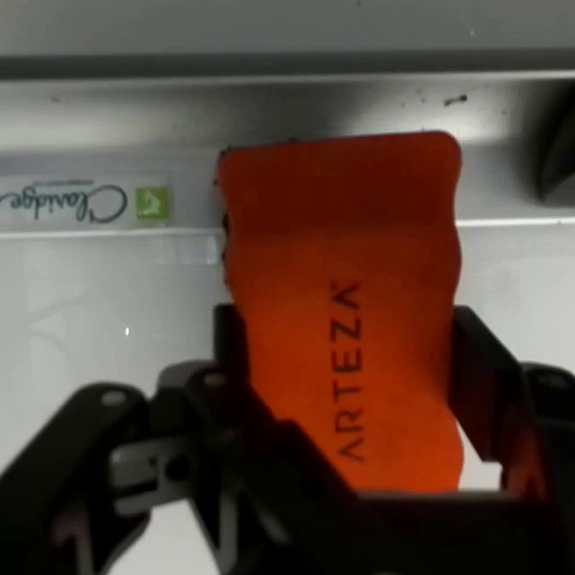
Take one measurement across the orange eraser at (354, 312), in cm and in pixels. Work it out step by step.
True span ≈ 4.9 cm
Opposite edges: (239, 313), (451, 312)
Span in pixels = √((451 - 239)² + (313 - 312)²) = 212 px
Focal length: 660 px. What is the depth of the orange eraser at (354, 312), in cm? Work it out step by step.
Depth = focal length × true span / span in pixels = 660 × 4.9 / 212 = 15.3 cm
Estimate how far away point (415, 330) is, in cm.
15.3
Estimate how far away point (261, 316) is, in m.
0.151
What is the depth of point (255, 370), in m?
0.153
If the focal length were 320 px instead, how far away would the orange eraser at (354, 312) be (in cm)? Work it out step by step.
Depth = focal length × true span / span in pixels = 320 × 4.9 / 212 = 7.4 cm
